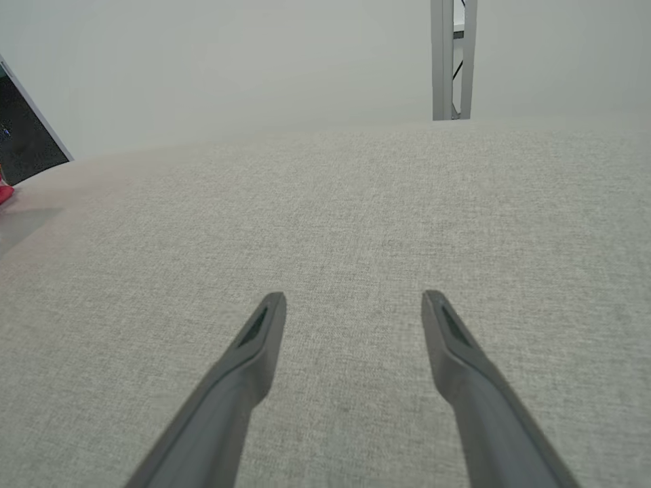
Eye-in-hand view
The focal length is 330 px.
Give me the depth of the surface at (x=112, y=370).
Around 17 centimetres.
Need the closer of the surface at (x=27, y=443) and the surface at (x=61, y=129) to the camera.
The surface at (x=27, y=443).
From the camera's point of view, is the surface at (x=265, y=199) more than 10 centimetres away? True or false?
True.
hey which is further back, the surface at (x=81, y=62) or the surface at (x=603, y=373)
The surface at (x=81, y=62).
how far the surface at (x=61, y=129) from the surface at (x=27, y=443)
Around 95 centimetres.
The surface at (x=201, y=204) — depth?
Around 28 centimetres.
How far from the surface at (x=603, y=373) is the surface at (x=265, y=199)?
Around 22 centimetres.
